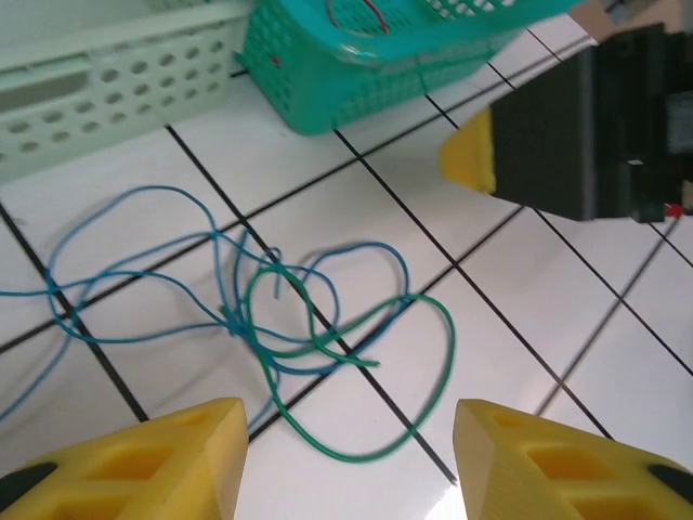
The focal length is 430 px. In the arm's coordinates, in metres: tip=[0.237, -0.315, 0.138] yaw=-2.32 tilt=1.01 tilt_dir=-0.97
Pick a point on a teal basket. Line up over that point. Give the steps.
Teal basket: at (326, 75)
Spot straight below the gripper: (260, 461)
Gap right in the picture: about 0.005 m
Gap up in the picture: about 0.181 m
Picture right, in the arm's axes = (cos(yaw), sin(yaw)) = (cos(-2.32), sin(-2.32)) = (-0.681, -0.732)
Picture up, in the arm's axes = (-sin(yaw), cos(yaw)) = (0.732, -0.681)
Move = gap right * picture right + gap up * picture up = 0.005 * (-0.681, -0.732) + 0.181 * (0.732, -0.681) = (0.129, -0.127) m
Target = tip + move = (0.237, -0.315) + (0.129, -0.127) = (0.366, -0.442) m
Length of the move = sqrt(0.129^2 + (-0.127)^2) = 0.181 m
Lined up before moving (within 0.02 m)? 0.181 >= 0.02, so no
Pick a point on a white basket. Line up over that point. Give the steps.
White basket: at (97, 73)
Spot straight below the gripper: (260, 461)
Gap right in the picture: about -0.100 m
Gap up in the picture: about 0.153 m
Picture right, in the arm's axes = (cos(yaw), sin(yaw)) = (cos(-2.32), sin(-2.32)) = (-0.681, -0.732)
Picture up, in the arm's axes = (-sin(yaw), cos(yaw)) = (0.732, -0.681)
Move = gap right * picture right + gap up * picture up = -0.100 * (-0.681, -0.732) + 0.153 * (0.732, -0.681) = (0.180, -0.031) m
Target = tip + move = (0.237, -0.315) + (0.180, -0.031) = (0.417, -0.346) m
Length of the move = sqrt(0.180^2 + (-0.031)^2) = 0.183 m
Lined up before moving (within 0.02 m)? 0.183 >= 0.02, so no
